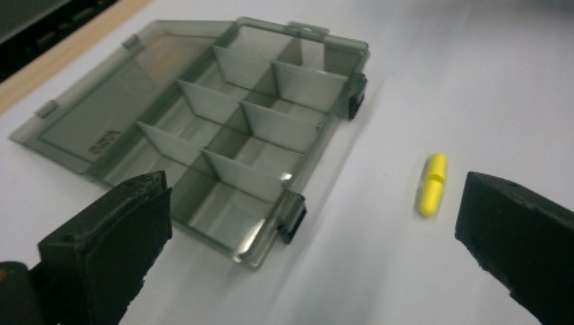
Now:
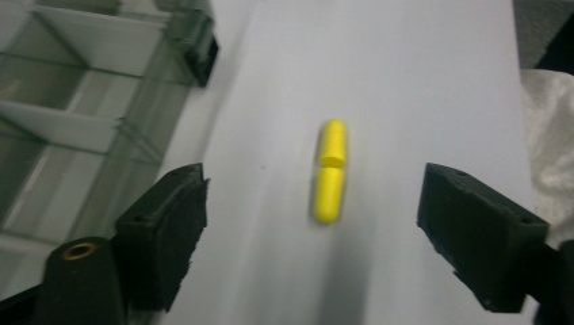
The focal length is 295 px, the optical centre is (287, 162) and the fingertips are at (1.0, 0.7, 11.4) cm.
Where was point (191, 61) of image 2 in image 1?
[352, 102]
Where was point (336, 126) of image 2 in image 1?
[440, 157]
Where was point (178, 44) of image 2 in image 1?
[348, 91]
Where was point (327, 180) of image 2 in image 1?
[431, 188]
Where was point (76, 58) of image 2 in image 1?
[276, 93]
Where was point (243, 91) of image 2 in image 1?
[375, 127]
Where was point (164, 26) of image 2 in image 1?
[346, 80]
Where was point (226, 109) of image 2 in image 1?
[363, 136]
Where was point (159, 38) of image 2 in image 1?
[341, 86]
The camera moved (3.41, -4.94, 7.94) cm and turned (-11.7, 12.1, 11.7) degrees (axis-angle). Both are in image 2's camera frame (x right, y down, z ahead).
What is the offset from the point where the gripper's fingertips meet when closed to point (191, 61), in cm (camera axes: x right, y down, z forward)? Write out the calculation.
In image 1: (352, 102)
Lens distortion: small
Without the rotation = (352, 102) rotated by (11.7, -12.1, -11.7) degrees = (271, 31)
Shift in x = 271 - 191 = 80 px
Pixels from centre = 271 - 287 = -16 px
Depth = (focal length · move right - pixels from centre · move ahead) / shift = (295 · 3.41 - (-16) · 7.94) / 80 = (1005.95 - (-127.04)) / 80 = 1132.99 / 80 = 14.2 cm
Right of the camera = (x - centre x) · depth / focal length = (191 - 287) · 14.2 / 295 = -4.6 cm
Down from the camera = (y - centre y) · depth / focal length = (61 - 162) · 14.2 / 295 = -4.9 cm
From the fingertips = (right, down, depth) - fingertips = (-4.6, -4.9, 14.2) - (1.0, 0.7, 11.4) = (-5.6, -5.6, 2.8) cm
Would closing now pinch that exact spot? no
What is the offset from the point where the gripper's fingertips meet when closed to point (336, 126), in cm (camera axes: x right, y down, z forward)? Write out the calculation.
In image 1: (440, 157)
Lens distortion: small
Without the rotation = (440, 157) rotated by (11.7, -12.1, -11.7) degrees = (362, 75)
Shift in y = 75 - 126 = -51 px
Pixels from centre = 75 - 162 = -87 px
Depth = (focal length · move down - pixels from centre · move ahead) / shift = (295 · (-4.94) - (-87) · 7.94) / (-51) = (-1457.3 - (-690.78)) / (-51) = -766.52 / (-51) = 15.0 cm
Right of the camera = (x - centre x) · depth / focal length = (336 - 287) · 15.0 / 295 = 2.5 cm
Down from the camera = (y - centre y) · depth / focal length = (126 - 162) · 15.0 / 295 = -1.8 cm
From the fingertips = (right, down, depth) - fingertips = (2.5, -1.8, 15.0) - (1.0, 0.7, 11.4) = (1.5, -2.5, 3.6) cm
Would closing now pinch that exact spot? no
